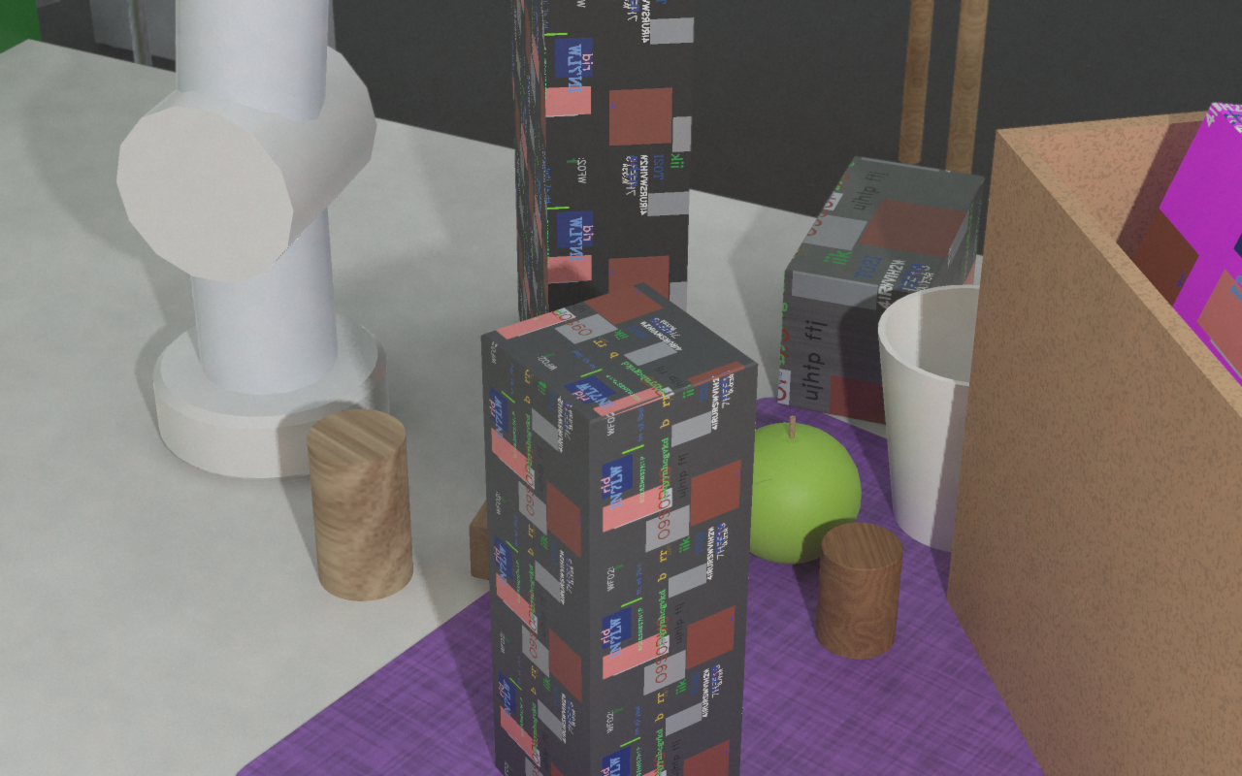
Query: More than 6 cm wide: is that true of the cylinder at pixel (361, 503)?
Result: No.
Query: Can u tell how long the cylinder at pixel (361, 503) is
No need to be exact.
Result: About 8 cm.
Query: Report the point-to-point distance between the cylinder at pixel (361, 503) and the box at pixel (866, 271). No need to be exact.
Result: Straight line: 27 cm.
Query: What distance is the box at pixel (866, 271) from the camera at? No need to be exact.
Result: I'd estimate 101 cm.
